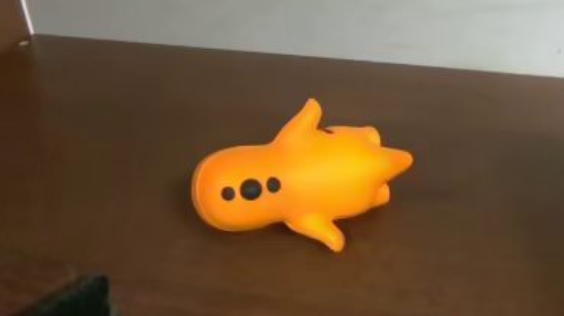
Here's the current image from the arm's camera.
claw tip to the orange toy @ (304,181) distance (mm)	230
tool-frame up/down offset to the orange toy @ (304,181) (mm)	down 104
